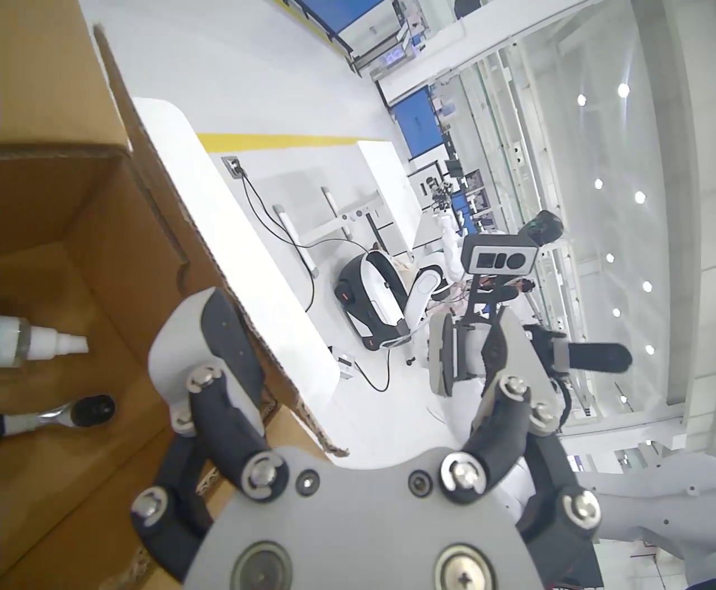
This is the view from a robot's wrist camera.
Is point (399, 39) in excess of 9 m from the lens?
No.
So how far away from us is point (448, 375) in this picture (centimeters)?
It's roughly 20.2 cm from the lens.
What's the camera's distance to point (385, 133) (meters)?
It's 5.305 m away.
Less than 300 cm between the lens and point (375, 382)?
Yes.
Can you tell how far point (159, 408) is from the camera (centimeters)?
It's roughly 28.0 cm from the lens.
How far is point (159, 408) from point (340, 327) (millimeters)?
About 1580 mm.
